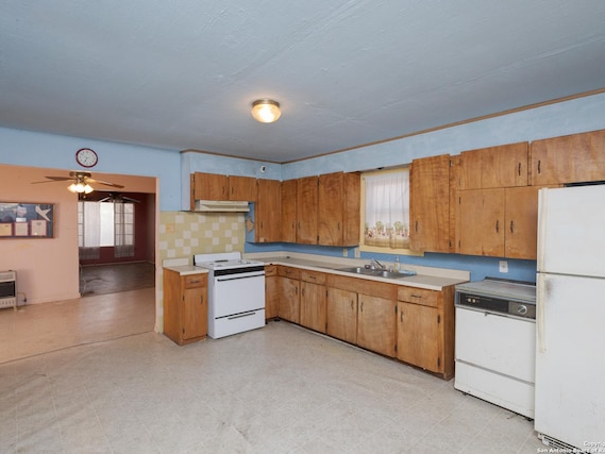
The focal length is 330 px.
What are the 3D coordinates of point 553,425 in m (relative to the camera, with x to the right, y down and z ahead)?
(1.64, 1.30, 2.24)

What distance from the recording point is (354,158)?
4.32 metres

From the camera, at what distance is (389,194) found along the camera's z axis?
420cm

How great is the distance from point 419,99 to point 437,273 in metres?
1.87

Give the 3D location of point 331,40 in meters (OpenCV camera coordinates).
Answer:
(0.15, -0.99, 1.77)

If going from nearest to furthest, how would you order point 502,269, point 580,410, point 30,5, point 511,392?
point 30,5
point 580,410
point 511,392
point 502,269

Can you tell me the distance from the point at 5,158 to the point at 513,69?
4.49 metres

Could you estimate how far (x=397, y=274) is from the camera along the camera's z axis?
391 cm

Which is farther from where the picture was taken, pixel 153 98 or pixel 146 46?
pixel 153 98

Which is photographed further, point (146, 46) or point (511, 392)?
point (511, 392)

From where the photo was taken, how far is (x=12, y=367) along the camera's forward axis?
10.5 feet

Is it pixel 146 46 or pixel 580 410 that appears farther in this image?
pixel 580 410

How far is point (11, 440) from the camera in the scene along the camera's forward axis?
213 centimetres

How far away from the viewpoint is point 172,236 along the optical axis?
4.44 meters

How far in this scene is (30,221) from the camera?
559 centimetres

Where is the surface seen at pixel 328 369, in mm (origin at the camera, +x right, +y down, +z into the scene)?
(248, 1415, 3298)

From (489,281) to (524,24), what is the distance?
7.12 ft

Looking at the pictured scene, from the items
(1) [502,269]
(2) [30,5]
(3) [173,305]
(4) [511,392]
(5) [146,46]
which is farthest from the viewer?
(3) [173,305]

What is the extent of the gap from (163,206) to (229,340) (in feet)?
6.42

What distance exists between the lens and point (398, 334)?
3385 mm

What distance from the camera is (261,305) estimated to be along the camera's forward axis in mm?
4510

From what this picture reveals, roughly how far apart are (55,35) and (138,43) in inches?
15.9

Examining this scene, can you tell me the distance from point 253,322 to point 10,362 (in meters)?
2.64
